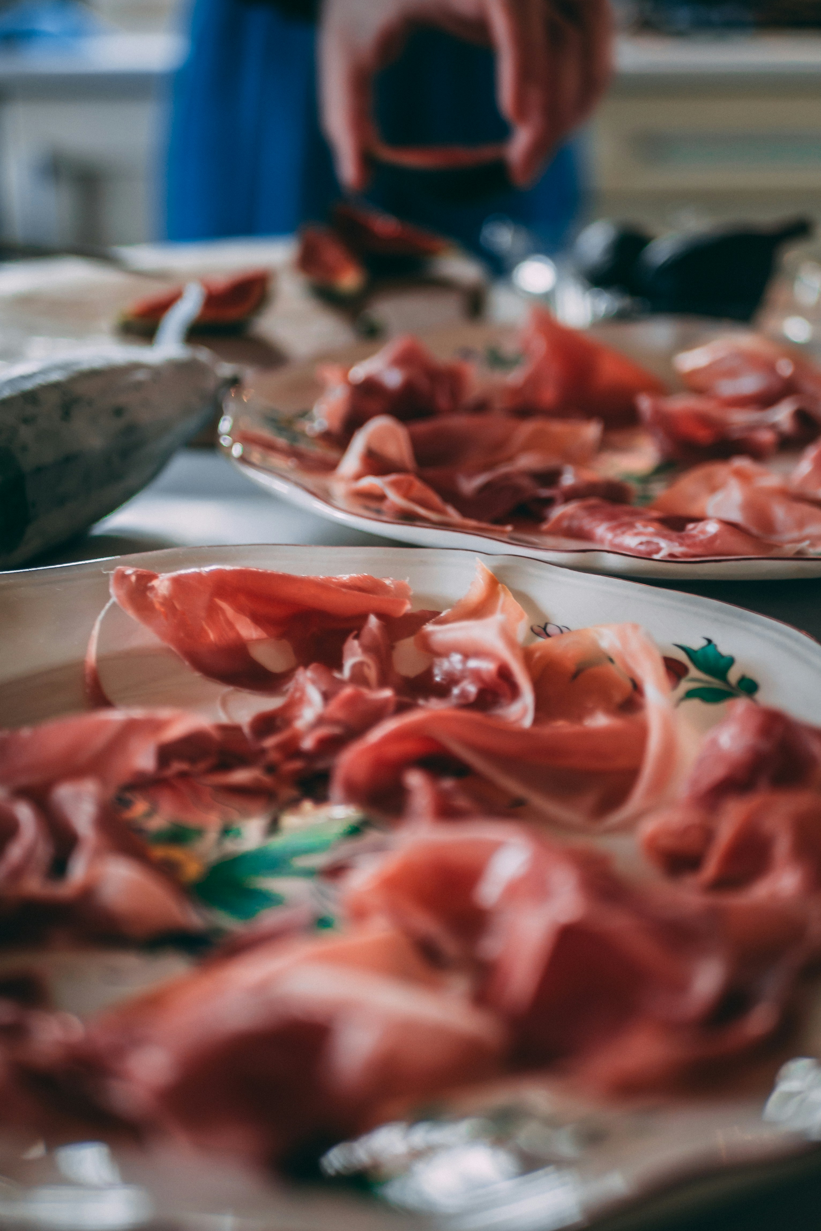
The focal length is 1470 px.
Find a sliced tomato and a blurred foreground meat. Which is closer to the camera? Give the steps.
Sliced tomato: at (216, 303), depth ~ 78.7 cm
Blurred foreground meat: at (583, 952), depth ~ 35.0 cm
Comparison: 35.0 < 78.7
Closer: blurred foreground meat
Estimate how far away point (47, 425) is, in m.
0.519
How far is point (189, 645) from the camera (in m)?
0.470
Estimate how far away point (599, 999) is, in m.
0.347
